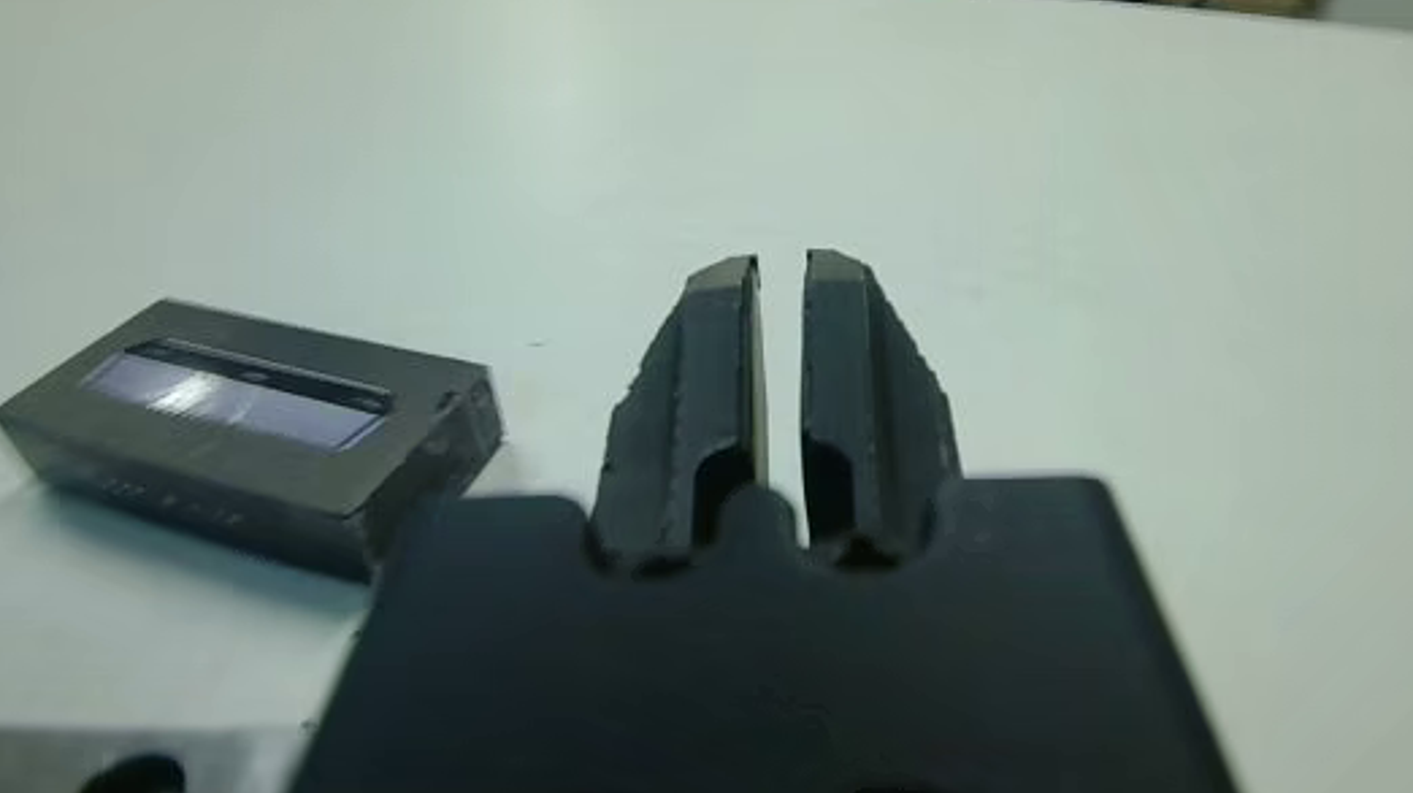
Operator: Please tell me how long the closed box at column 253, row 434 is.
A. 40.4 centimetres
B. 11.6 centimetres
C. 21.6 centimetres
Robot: B
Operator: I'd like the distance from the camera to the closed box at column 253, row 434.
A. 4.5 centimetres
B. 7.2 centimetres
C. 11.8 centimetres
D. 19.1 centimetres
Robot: D
